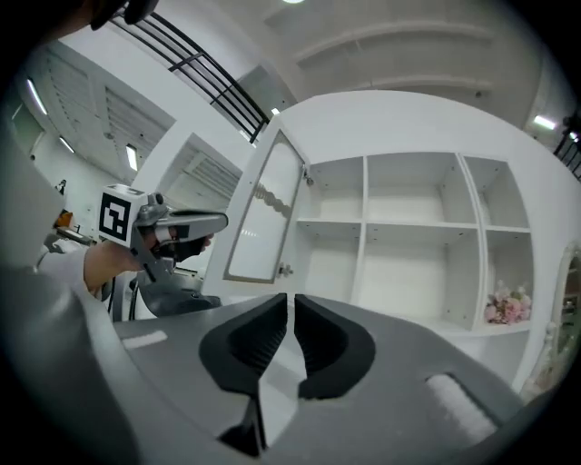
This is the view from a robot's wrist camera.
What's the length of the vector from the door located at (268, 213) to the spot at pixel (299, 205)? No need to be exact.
Around 187mm.

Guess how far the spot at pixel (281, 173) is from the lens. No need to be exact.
Around 490mm.

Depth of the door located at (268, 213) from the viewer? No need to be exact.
Around 448mm.

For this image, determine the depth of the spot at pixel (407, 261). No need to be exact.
Around 482mm.

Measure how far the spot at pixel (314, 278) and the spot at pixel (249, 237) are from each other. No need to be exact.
Around 440mm.

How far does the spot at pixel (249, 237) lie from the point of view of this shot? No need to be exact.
Around 390mm.

